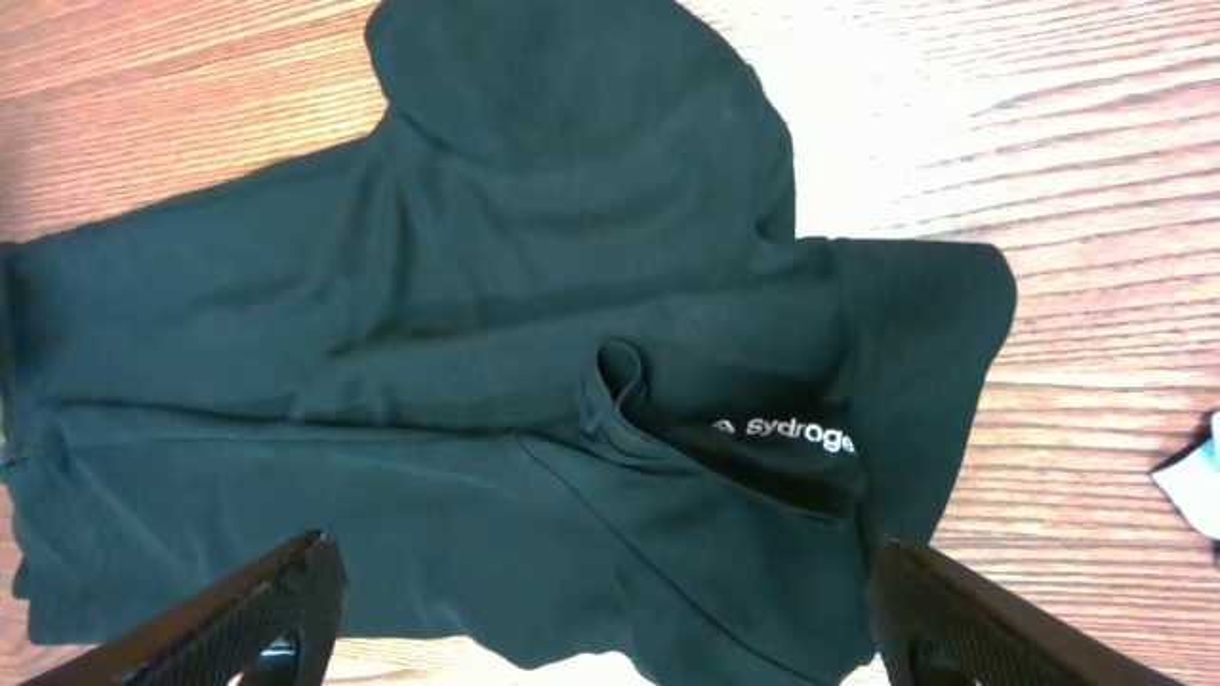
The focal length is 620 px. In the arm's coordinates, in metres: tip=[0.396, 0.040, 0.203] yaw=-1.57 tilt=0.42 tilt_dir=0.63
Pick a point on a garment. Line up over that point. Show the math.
Garment: at (485, 345)
Where the gripper would land: (717, 375)
Offset right in the image ≈ -0.123 m
Offset up in the image ≈ 0.010 m
Image right, in the arm's axes = (cos(yaw), sin(yaw)) = (cos(-1.57), sin(-1.57)) = (0.001, -1.000)
Image up, in the arm's axes = (-sin(yaw), cos(yaw)) = (1.000, 0.001)
Move = offset right × image right + offset up × image up = -0.123 × (0.001, -1.000) + 0.010 × (1.000, 0.001) = (0.010, 0.123) m
Target = tip + move = (0.396, 0.040) + (0.010, 0.123) = (0.406, 0.163) m
Length of the move = √(0.010² + 0.123²) = 0.123 m
Lined up before moving (within 0.02 m)? 0.123 ≥ 0.02, so no
